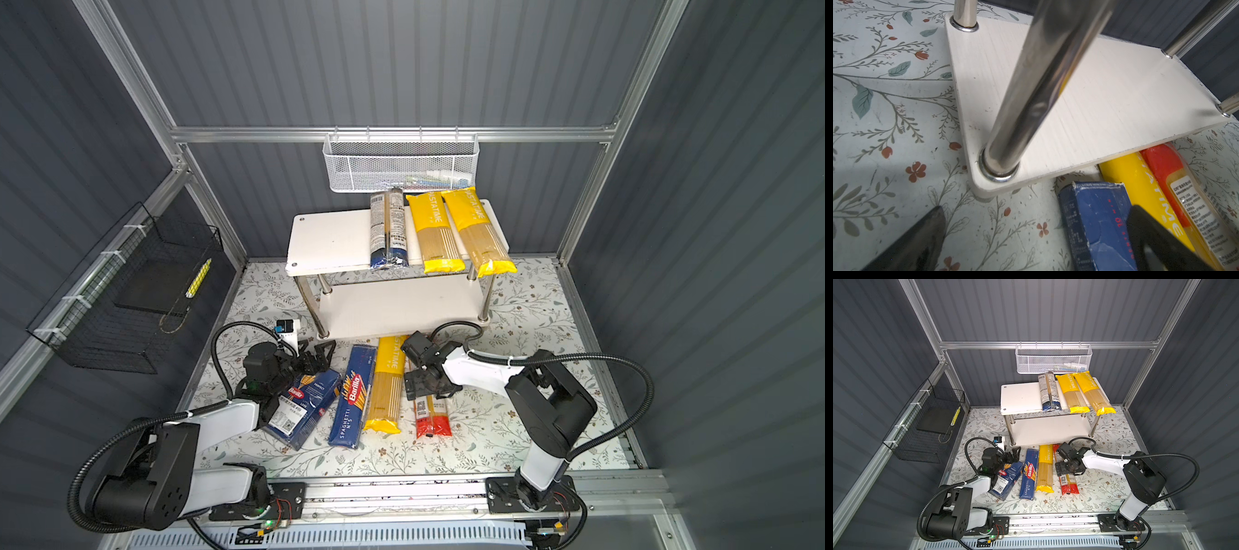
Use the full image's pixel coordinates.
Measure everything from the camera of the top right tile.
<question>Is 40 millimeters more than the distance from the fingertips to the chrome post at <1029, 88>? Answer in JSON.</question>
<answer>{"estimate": false}</answer>
